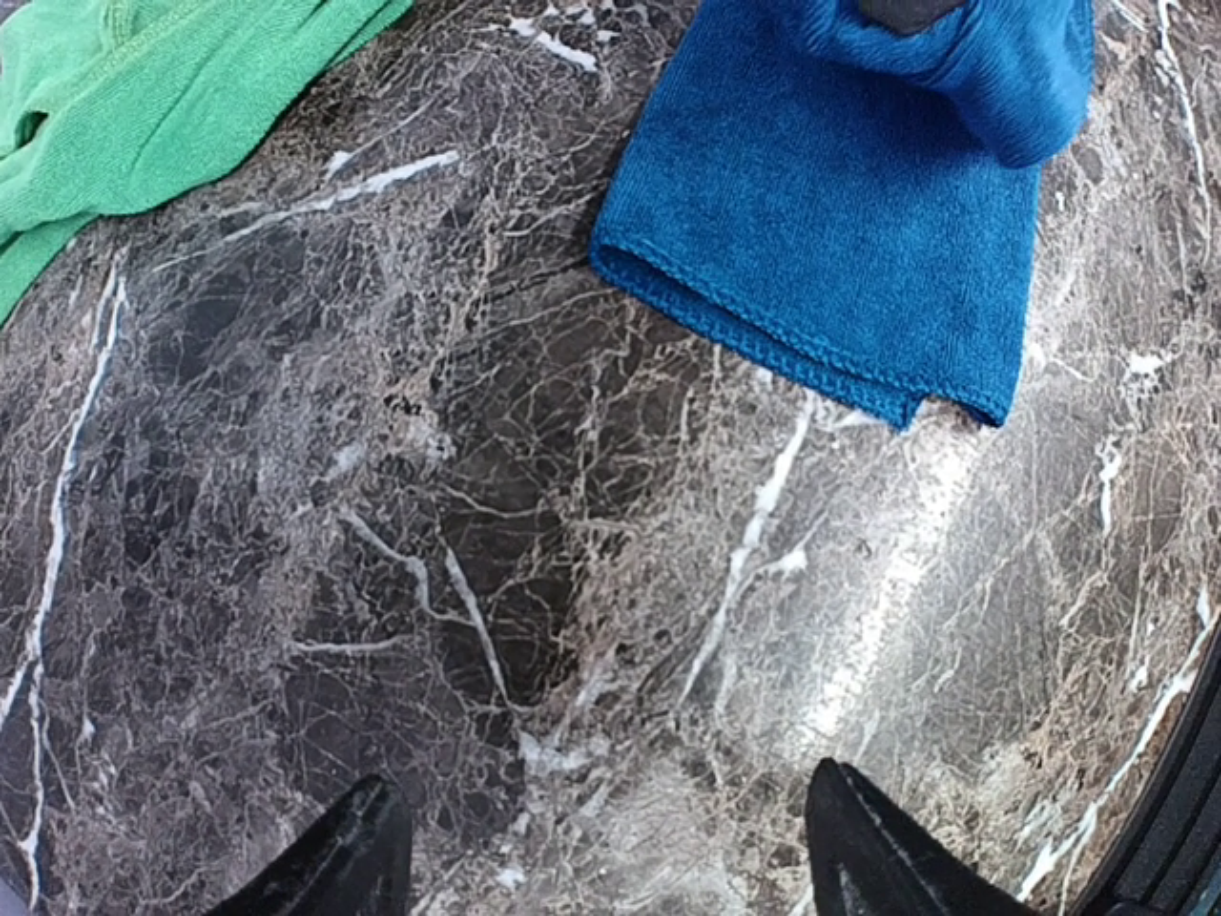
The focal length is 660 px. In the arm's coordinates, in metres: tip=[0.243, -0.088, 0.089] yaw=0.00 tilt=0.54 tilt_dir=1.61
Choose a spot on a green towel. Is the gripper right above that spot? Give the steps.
Green towel: at (134, 100)
Going straight down, the gripper lands at: (614, 693)
Gap right in the image ≈ -0.150 m
Gap up in the image ≈ 0.179 m
Image right, in the arm's axes = (cos(yaw), sin(yaw)) = (cos(0.00), sin(0.00)) = (1.000, 0.000)
Image up, in the arm's axes = (-sin(yaw), cos(yaw)) = (0.000, 1.000)
Move = gap right × image right + gap up × image up = -0.150 × (1.000, 0.000) + 0.179 × (0.000, 1.000) = (-0.150, 0.179) m
New position = tip + move = (0.243, -0.088) + (-0.150, 0.179) = (0.093, 0.091) m
Length of the move = √((-0.150)² + 0.179²) = 0.234 m
Lined up (within 0.02 m)? 0.234 ≥ 0.02, so no
